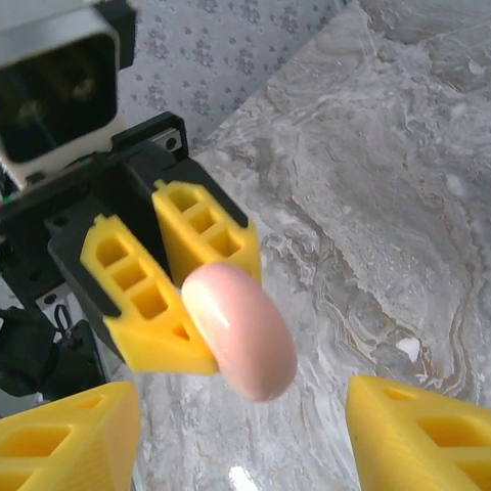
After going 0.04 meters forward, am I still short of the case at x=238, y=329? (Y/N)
N.
